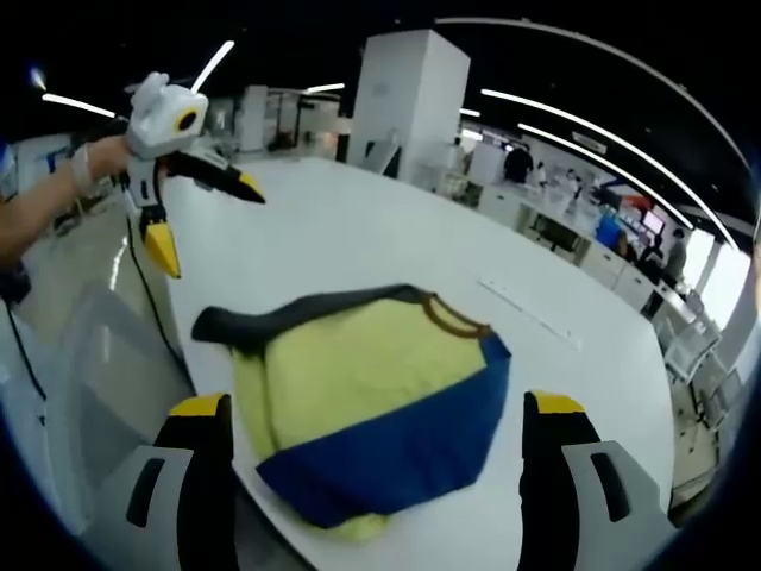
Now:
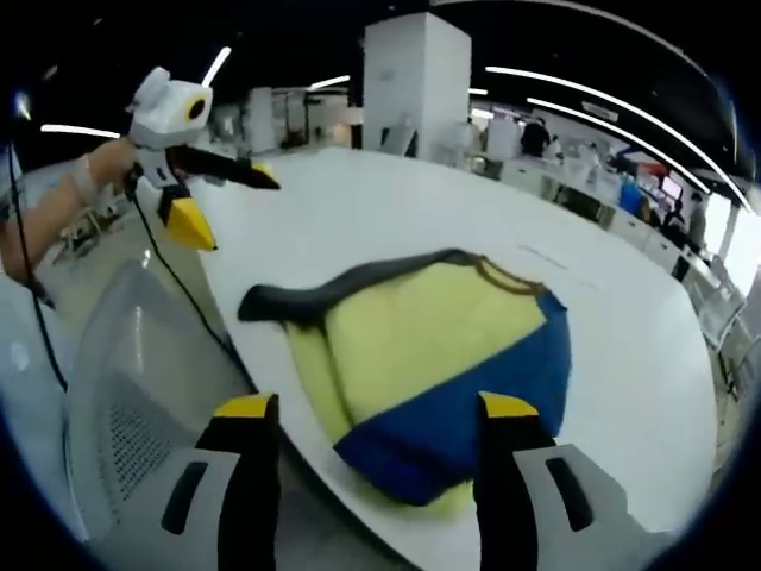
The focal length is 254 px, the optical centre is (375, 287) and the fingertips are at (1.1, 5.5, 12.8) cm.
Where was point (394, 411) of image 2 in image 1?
[316, 442]
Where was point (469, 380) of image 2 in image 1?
[395, 420]
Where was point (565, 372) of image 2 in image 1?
[495, 422]
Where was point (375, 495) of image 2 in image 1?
[293, 512]
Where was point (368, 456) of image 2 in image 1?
[283, 479]
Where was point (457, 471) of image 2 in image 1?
[369, 503]
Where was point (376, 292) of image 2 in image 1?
[319, 325]
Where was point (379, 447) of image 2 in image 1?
[293, 474]
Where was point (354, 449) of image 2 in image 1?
[271, 472]
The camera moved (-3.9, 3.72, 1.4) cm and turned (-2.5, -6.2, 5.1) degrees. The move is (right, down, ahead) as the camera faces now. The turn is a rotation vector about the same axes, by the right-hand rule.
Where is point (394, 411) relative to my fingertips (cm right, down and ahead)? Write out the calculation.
Same point in image 1: (316, 442)
Lens distortion: too large to triangulate
Depth: about 18.0 cm
Right of the camera: about 1.4 cm
Down from the camera: about 9.6 cm
From the fingertips = (right, down, depth) - fingertips = (1.4, 9.6, 18.0) - (1.1, 5.5, 12.8) = (0.3, 4.1, 5.2) cm
Between the fingers? no
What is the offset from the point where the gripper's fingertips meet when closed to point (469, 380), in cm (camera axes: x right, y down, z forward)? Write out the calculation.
Same point in image 1: (395, 420)
Lens distortion: too large to triangulate
Depth: about 22.7 cm
Right of the camera: about 9.2 cm
Down from the camera: about 9.2 cm
From the fingertips = (right, down, depth) - fingertips = (9.2, 9.2, 22.7) - (1.1, 5.5, 12.8) = (8.1, 3.7, 9.9) cm
Between the fingers? no
